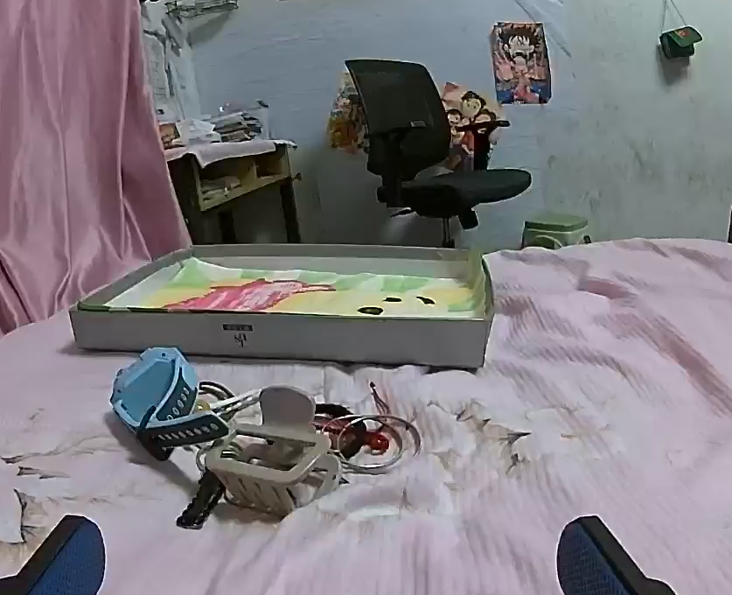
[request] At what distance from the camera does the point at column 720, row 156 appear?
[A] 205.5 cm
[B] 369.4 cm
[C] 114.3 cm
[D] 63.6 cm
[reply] [A]
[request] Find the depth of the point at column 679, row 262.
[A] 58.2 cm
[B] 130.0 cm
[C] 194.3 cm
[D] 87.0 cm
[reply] [A]
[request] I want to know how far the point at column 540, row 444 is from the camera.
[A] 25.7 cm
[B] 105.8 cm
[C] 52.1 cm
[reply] [A]
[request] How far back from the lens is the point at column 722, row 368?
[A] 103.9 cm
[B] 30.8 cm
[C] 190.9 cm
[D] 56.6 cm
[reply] [B]
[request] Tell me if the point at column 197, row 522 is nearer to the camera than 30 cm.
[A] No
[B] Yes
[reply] [B]
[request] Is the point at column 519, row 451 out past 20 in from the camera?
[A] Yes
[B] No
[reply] [B]
